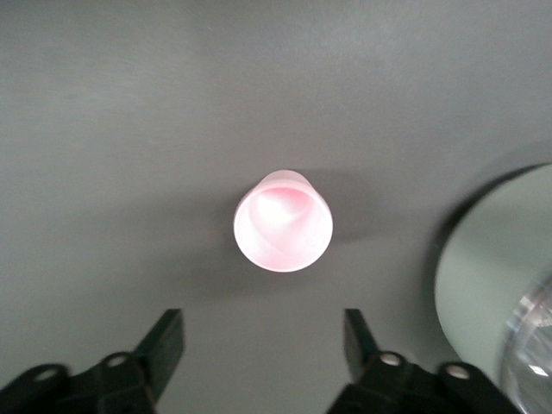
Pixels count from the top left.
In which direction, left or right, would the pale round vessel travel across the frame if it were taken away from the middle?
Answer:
right
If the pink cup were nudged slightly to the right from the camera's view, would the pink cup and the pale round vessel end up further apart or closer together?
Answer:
closer together
